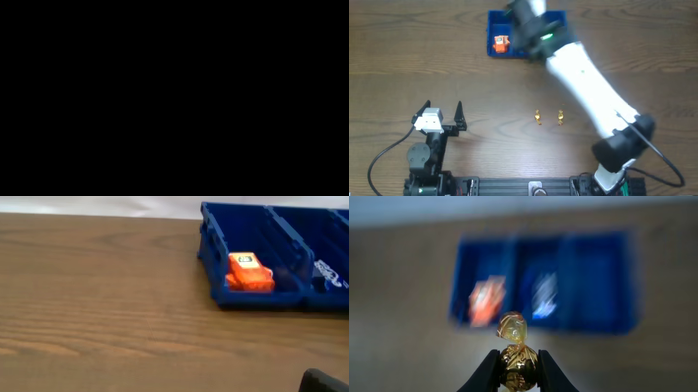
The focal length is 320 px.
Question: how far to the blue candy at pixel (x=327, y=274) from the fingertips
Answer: 40.2 centimetres

